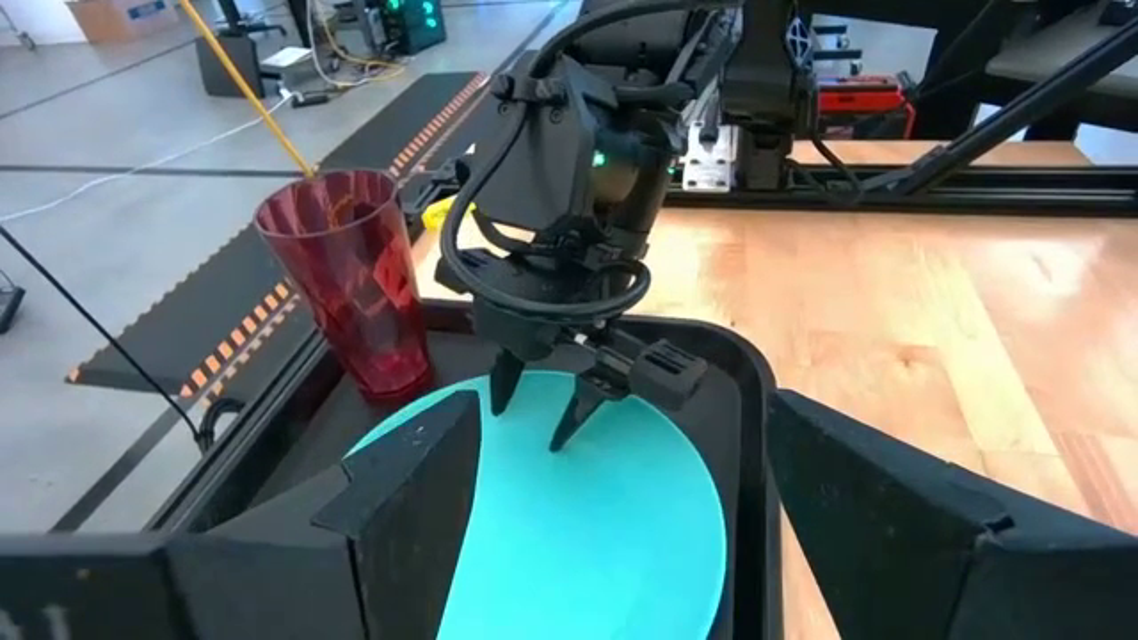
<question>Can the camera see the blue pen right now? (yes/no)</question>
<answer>no</answer>
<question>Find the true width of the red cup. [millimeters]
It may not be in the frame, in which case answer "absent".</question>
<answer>around 73 mm</answer>
